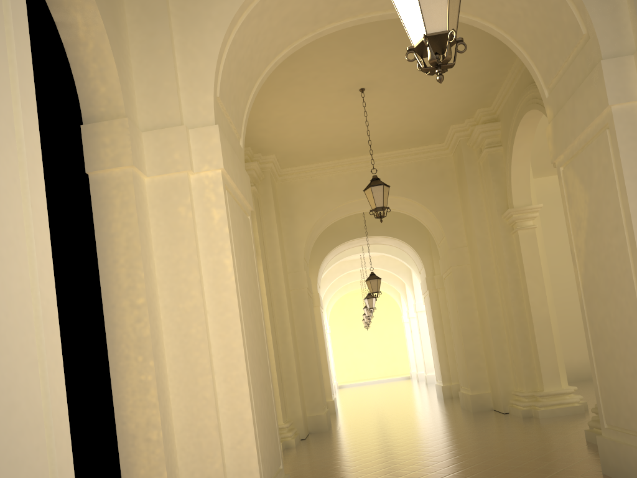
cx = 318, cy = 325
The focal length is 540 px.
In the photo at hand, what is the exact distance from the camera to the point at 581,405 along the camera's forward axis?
419 inches

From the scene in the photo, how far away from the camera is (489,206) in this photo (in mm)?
12109

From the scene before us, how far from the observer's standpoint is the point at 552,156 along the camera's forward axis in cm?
628

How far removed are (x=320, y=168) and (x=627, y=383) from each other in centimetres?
989

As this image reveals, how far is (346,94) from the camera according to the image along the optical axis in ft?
33.7

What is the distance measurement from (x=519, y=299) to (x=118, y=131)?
905cm

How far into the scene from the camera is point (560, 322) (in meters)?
17.5

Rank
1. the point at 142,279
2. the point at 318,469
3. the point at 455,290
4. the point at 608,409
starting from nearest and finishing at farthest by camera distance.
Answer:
the point at 142,279
the point at 608,409
the point at 318,469
the point at 455,290

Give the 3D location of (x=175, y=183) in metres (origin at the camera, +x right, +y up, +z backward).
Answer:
(-1.33, 1.32, -5.06)

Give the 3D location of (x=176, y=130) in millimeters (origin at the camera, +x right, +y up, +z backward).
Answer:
(-1313, 1813, -5053)

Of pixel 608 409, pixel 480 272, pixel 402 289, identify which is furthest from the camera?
pixel 402 289

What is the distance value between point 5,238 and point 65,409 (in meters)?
0.60

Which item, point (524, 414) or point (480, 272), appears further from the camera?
point (480, 272)

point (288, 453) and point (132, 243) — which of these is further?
point (288, 453)

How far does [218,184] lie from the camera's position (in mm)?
5133

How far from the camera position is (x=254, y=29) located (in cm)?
569

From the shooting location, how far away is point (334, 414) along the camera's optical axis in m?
17.5

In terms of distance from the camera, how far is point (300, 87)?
385 inches

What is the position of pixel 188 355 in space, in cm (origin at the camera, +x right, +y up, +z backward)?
(-118, -26, -495)

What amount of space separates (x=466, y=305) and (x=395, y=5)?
10371 mm

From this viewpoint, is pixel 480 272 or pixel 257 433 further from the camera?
pixel 480 272

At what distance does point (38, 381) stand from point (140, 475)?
311 cm

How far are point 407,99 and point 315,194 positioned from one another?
12.0 ft
